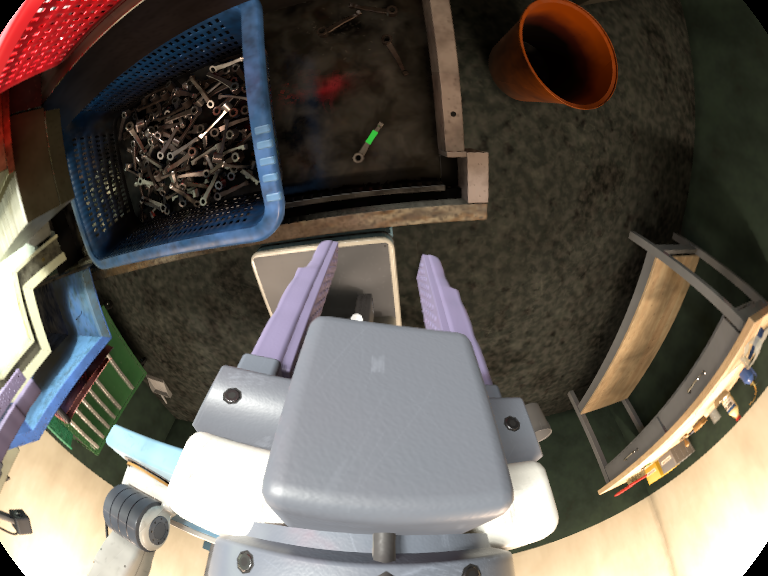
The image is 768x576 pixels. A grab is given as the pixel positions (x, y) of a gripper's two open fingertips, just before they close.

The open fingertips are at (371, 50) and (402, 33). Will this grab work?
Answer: Yes

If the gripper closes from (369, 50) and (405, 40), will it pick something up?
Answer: Yes

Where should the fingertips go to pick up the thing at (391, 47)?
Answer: [[388, 31], [397, 82]]

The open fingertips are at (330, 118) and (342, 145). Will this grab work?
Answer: No

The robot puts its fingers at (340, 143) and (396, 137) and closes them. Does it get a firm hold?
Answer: No

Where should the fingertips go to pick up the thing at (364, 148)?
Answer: [[354, 164], [385, 118]]

